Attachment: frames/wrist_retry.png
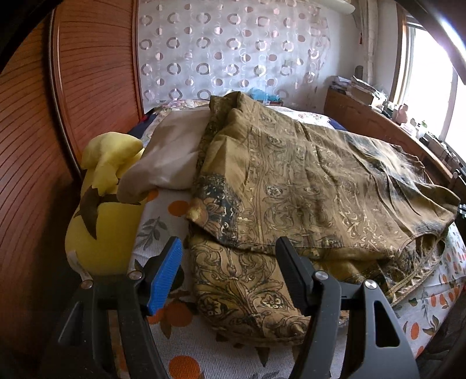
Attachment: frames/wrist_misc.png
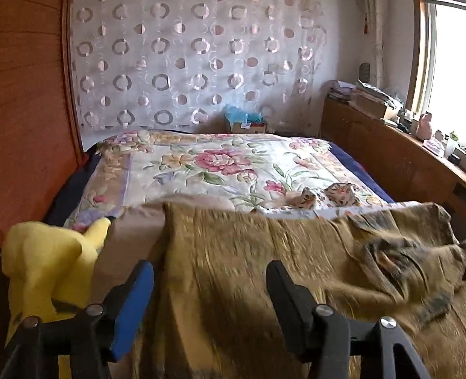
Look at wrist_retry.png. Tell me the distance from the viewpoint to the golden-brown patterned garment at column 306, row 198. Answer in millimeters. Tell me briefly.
It's roughly 166 mm from the lens.
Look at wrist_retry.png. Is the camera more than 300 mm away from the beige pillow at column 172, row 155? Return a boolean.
False
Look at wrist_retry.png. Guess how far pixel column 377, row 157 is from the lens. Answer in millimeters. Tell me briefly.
The depth is 270 mm.
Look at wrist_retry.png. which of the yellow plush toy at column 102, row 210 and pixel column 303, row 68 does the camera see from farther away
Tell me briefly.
Pixel column 303, row 68 is farther.
